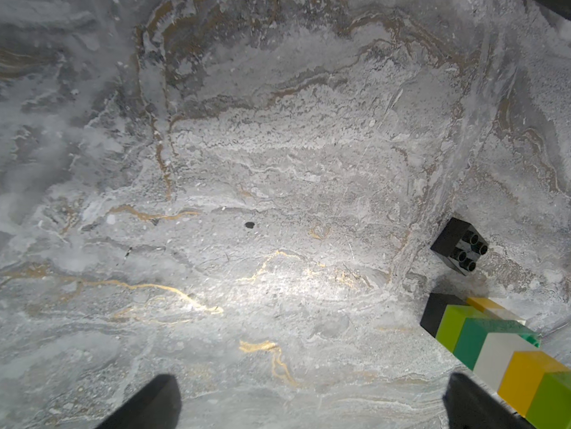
If the loose black brick at (459, 249) were pushed to the right in the image, would it end up nearer the photo's centre? -> no
If the giraffe at (498, 354) were knocked straight sideways toward the closer of the photo's left and right edges, which edge would it head for, right or left? -> right
